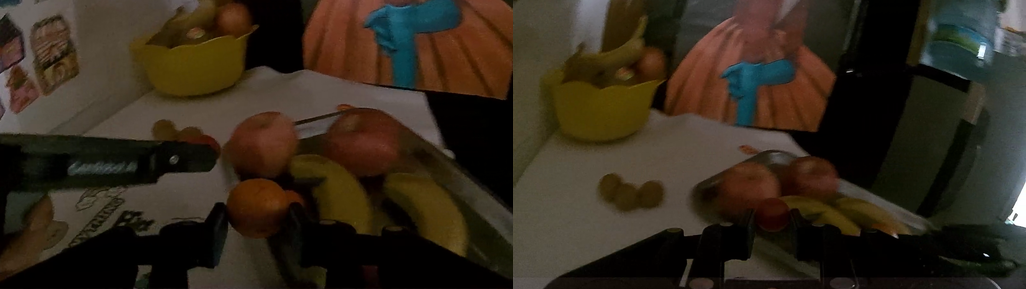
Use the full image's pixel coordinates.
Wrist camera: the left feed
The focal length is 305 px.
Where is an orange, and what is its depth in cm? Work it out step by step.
Location: (259, 207)
Edges: (227, 208), (288, 208)
Span in the image = 288 - 227 = 61 px
Real span ≈ 2.9 cm
Distance from the camera = focal length × real span / span in the image = 305 × 2.9 / 61 = 14.5 cm
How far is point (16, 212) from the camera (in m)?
0.11
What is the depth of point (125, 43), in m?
0.49
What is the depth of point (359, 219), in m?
0.19
